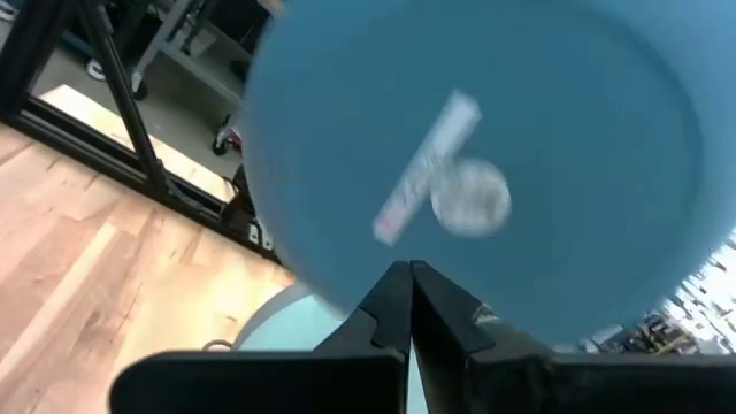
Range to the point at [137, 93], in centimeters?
217.0 centimeters
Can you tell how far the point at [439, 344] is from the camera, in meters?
0.070 meters
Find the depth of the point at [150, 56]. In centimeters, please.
213.1 centimeters
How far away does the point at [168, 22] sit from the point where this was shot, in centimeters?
207.4 centimeters
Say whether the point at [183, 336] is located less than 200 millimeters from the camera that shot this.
No
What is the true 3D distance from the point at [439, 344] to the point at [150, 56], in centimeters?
259.5 centimeters
